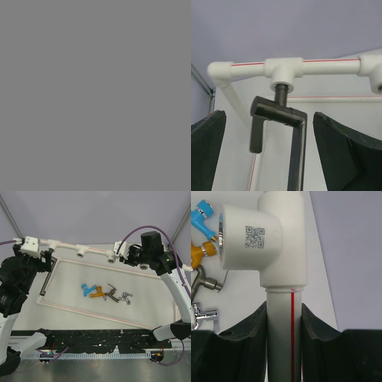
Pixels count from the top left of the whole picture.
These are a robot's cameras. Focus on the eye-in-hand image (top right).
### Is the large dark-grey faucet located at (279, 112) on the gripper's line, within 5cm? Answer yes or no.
no

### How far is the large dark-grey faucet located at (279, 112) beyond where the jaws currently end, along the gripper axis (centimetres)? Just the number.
4.6

